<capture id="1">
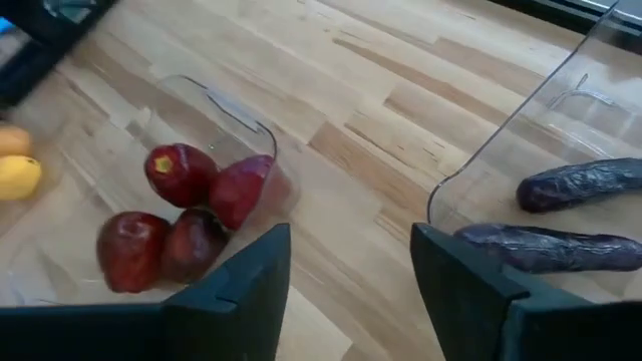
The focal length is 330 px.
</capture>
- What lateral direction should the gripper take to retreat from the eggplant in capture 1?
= left
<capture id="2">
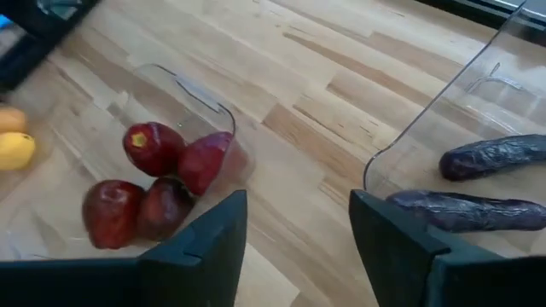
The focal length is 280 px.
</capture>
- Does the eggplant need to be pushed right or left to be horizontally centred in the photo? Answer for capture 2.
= left
